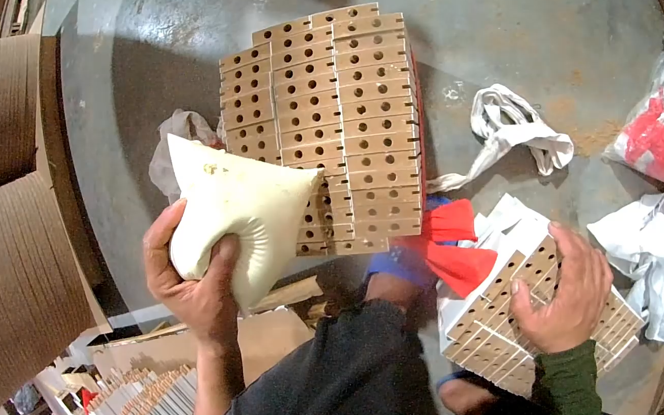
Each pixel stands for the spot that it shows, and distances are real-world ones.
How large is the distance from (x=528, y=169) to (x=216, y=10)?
0.599 meters

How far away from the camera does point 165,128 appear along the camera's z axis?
476 mm

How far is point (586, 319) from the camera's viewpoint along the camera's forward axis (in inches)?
8.38

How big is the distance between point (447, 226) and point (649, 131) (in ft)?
1.097

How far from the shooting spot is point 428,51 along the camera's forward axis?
39.5 centimetres

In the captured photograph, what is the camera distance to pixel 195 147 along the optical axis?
19.3 cm

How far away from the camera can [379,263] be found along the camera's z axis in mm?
449

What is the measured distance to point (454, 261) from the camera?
294mm

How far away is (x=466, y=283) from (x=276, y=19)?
482 mm

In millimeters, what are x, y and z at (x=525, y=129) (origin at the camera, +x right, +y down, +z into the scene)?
(246, -110, 344)

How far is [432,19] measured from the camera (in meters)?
0.379

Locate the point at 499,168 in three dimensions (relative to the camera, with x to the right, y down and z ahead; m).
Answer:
(0.237, -0.062, 0.402)

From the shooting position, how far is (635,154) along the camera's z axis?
0.929 feet

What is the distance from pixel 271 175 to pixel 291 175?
0.020 m

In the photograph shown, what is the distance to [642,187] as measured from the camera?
319 mm

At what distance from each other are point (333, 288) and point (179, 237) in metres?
0.331

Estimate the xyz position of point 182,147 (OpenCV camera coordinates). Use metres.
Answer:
(-0.102, -0.042, 0.193)
